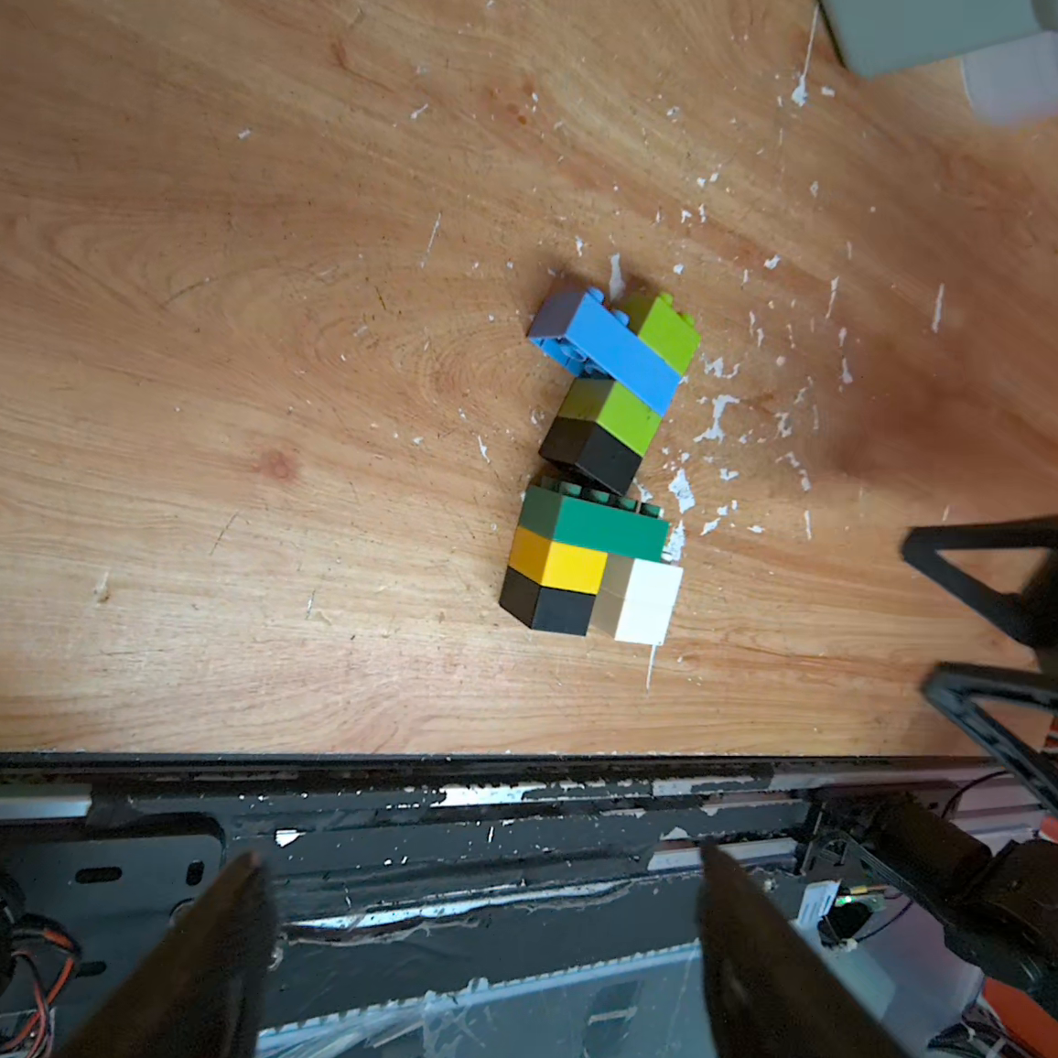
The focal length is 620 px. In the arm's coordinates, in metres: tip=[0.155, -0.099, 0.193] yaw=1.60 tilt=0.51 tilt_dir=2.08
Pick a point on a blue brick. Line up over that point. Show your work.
Blue brick: pixel (577, 329)
Going straight down, the gripper lands at: (279, 565)
Offset right in the image ≈ 0.124 m
Offset up in the image ≈ 0.087 m
Image right, in the arm's axes = (cos(yaw), sin(yaw)) = (cos(1.60), sin(1.60)) = (-0.029, 1.000)
Image up, in the arm's axes = (-sin(yaw), cos(yaw)) = (-1.000, -0.029)
Move = offset right × image right + offset up × image up = 0.124 × (-0.029, 1.000) + 0.087 × (-1.000, -0.029) = (-0.091, 0.121) m
New position = tip + move = (0.155, -0.099) + (-0.091, 0.121) = (0.064, 0.022) m
Distance to move = √((-0.091)² + 0.121²) = 0.151 m
Lined up before the move (within 0.02 m)? 0.151 ≥ 0.02, so no
